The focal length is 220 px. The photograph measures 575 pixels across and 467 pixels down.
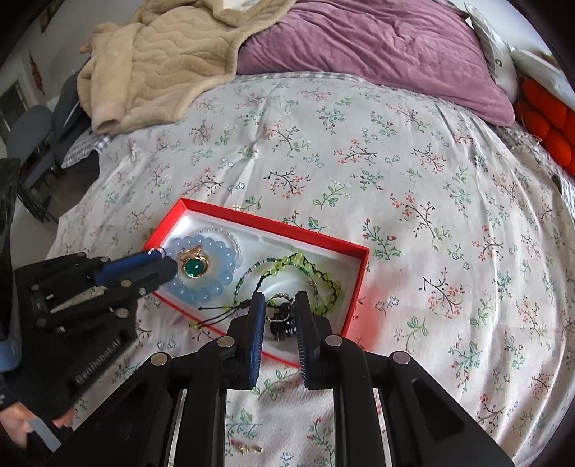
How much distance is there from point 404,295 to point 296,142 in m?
0.247

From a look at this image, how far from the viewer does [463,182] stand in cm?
22.5

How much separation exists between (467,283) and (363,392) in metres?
0.206

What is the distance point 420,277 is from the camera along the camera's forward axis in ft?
0.599

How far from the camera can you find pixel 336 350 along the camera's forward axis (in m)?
0.071

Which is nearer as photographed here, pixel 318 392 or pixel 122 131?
pixel 318 392

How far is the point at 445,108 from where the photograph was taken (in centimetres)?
28.9

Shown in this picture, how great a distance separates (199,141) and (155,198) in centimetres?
14.4

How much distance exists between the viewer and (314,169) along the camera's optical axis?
271 millimetres

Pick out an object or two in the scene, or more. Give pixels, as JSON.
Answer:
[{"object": "purple pillow", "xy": [377, 47]}, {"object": "green beaded bracelet", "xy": [307, 267]}, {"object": "small beaded ring", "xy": [280, 305]}]

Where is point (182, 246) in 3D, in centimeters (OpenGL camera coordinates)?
(-9.0, -0.3, -18.7)

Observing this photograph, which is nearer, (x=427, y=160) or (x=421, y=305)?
(x=421, y=305)

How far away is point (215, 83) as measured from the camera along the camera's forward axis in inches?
16.65

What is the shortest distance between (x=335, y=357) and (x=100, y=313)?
0.112 m

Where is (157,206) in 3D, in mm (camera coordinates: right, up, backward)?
(-174, 52, -274)

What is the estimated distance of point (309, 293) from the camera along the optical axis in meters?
0.159

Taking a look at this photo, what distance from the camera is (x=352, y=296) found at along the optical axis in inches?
5.72

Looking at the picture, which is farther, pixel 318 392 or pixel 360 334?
pixel 360 334
